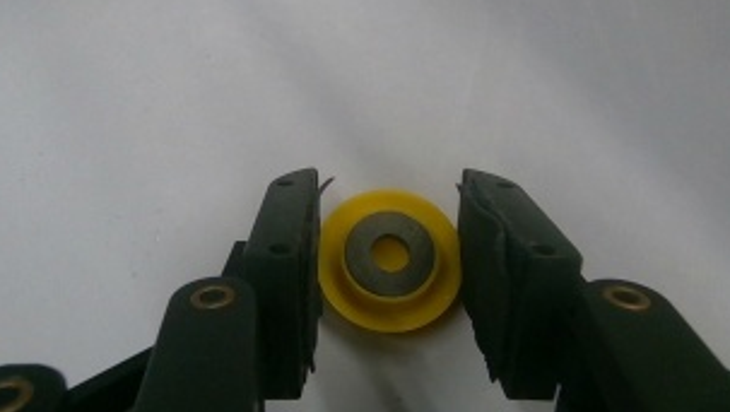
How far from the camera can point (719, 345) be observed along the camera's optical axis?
0.11 metres

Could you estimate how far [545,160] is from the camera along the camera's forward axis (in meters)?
0.12

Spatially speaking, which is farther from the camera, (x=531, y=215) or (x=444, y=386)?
(x=444, y=386)

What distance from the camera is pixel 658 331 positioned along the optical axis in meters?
0.06

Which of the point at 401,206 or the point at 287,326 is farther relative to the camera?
the point at 401,206

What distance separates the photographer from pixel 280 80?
0.436 ft

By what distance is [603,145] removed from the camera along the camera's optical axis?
0.13m

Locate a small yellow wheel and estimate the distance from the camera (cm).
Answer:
[369, 297], 9.0 cm

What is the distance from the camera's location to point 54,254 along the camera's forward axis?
0.11 m

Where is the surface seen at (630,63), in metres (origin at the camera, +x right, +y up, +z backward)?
(0.070, 0.037, -0.139)

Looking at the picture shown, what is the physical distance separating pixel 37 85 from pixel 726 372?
149 mm

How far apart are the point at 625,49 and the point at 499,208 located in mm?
87

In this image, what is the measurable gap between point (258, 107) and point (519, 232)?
7.8cm

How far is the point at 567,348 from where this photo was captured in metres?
0.07

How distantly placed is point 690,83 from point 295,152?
103 millimetres

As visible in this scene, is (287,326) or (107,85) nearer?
(287,326)

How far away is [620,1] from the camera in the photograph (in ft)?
0.49

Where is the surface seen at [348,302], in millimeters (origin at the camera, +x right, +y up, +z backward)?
(-3, -17, -90)
